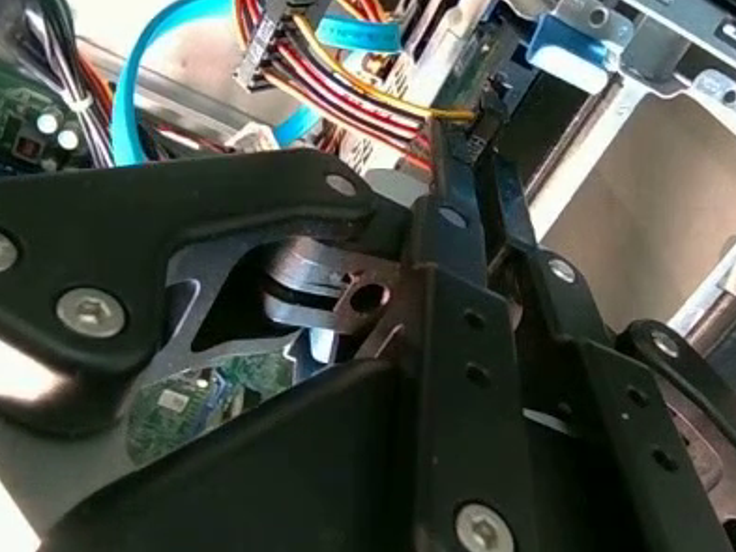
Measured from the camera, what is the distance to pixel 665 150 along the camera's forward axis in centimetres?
24.2

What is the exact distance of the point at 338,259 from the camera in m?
0.115

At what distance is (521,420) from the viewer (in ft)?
0.263

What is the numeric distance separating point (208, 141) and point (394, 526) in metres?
0.276

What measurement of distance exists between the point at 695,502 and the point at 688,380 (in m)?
0.034

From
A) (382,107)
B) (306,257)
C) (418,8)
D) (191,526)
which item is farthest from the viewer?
(418,8)

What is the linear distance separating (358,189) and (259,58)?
4.8 centimetres

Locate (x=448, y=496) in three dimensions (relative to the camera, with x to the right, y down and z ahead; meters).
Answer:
(0.007, 0.019, 0.067)

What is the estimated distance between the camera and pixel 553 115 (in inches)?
6.35

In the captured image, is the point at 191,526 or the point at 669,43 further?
the point at 669,43

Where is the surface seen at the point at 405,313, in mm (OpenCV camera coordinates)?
(5, 5, 97)

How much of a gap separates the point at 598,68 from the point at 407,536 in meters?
0.112

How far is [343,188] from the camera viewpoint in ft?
0.380

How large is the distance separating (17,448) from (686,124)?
223mm

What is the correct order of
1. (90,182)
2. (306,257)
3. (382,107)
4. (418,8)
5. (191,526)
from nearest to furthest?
(191,526)
(90,182)
(306,257)
(382,107)
(418,8)

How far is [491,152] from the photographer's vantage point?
6.07 inches

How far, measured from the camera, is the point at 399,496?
69 millimetres

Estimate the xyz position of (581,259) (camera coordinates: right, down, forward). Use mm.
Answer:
(80, -6, 274)

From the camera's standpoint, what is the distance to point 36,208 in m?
0.081

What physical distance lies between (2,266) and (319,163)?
0.053 m

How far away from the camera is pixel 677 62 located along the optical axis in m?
0.155

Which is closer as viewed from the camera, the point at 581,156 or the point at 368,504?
the point at 368,504

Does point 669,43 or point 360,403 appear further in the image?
point 669,43
